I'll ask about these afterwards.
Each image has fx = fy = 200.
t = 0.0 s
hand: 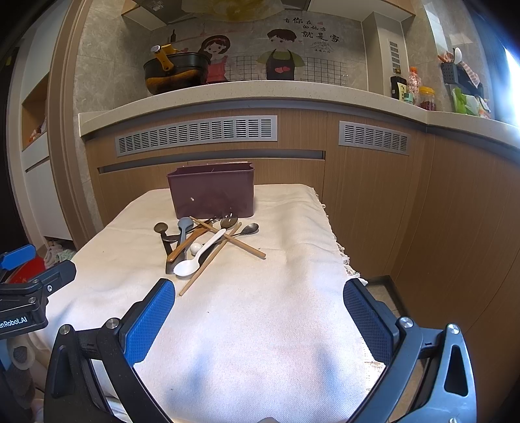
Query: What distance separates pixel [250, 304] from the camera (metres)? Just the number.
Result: 0.228
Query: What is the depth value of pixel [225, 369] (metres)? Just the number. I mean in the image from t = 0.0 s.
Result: 0.151
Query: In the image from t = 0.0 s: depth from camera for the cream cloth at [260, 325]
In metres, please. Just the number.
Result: 0.199
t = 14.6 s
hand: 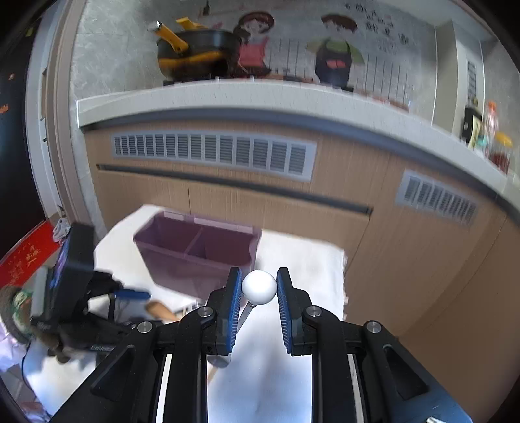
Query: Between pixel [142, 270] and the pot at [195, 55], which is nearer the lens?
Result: pixel [142, 270]
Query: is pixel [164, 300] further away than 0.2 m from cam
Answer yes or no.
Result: Yes
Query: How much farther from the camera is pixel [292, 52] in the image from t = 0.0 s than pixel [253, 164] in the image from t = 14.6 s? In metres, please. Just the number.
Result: 0.421
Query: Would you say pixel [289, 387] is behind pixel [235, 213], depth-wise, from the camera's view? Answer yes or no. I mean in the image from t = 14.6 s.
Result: No
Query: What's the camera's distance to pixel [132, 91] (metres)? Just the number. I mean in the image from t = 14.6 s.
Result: 0.629
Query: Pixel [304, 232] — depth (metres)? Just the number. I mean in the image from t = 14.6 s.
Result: 0.457
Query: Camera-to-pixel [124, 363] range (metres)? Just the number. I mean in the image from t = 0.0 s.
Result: 0.043
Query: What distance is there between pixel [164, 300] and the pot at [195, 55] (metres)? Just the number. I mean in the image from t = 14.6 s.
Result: 0.658
